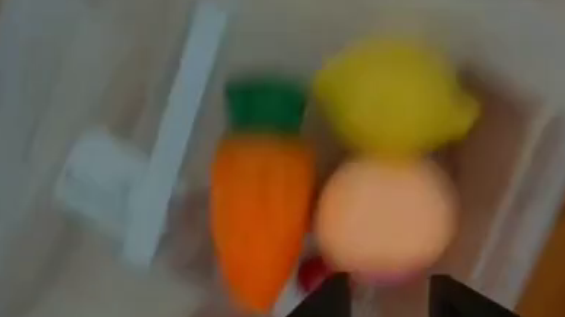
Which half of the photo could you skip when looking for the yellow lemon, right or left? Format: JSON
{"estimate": "left"}
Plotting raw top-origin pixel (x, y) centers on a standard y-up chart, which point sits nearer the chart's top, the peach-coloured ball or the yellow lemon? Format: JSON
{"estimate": "the peach-coloured ball"}
